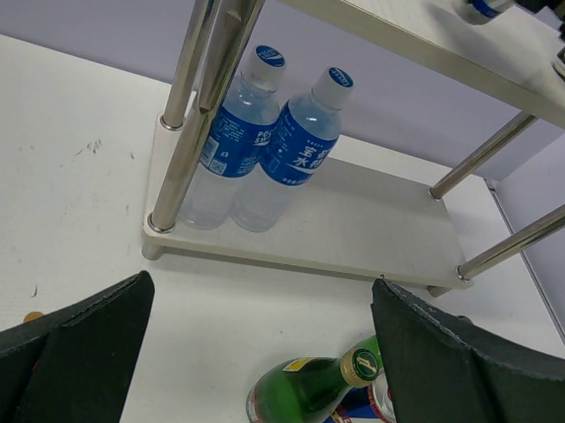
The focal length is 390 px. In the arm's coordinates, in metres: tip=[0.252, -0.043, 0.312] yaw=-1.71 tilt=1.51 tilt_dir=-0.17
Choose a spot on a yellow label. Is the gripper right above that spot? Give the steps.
Yellow label: pixel (295, 365)
Spot straight below the gripper: (140, 421)
Gap right in the image ~ 0.117 m
Gap up in the image ~ 0.043 m
Image right, in the arm's axes = (cos(yaw), sin(yaw)) = (cos(-1.71), sin(-1.71)) = (-0.139, -0.990)
Image up, in the arm's axes = (-sin(yaw), cos(yaw)) = (0.990, -0.139)
Move = gap right * image right + gap up * image up = 0.117 * (-0.139, -0.990) + 0.043 * (0.990, -0.139) = (0.026, -0.122) m
Goal = tip + move = (0.252, -0.043) + (0.026, -0.122) = (0.278, -0.165) m
Distance to move = sqrt(0.026**2 + (-0.122)**2) = 0.125 m
Lined up (within 0.02 m)? 0.125 >= 0.02, so no
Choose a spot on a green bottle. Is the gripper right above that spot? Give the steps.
Green bottle: pixel (295, 394)
Spot straight below the gripper: (140, 421)
Gap right in the image ~ 0.114 m
Gap up in the image ~ 0.015 m
Image right, in the arm's axes = (cos(yaw), sin(yaw)) = (cos(-1.71), sin(-1.71)) = (-0.139, -0.990)
Image up, in the arm's axes = (-sin(yaw), cos(yaw)) = (0.990, -0.139)
Move = gap right * image right + gap up * image up = 0.114 * (-0.139, -0.990) + 0.015 * (0.990, -0.139) = (-0.001, -0.115) m
Goal = tip + move = (0.252, -0.043) + (-0.001, -0.115) = (0.251, -0.158) m
Distance to move = sqrt((-0.001)**2 + (-0.115)**2) = 0.115 m
Lined up (within 0.02 m)? 0.115 >= 0.02, so no
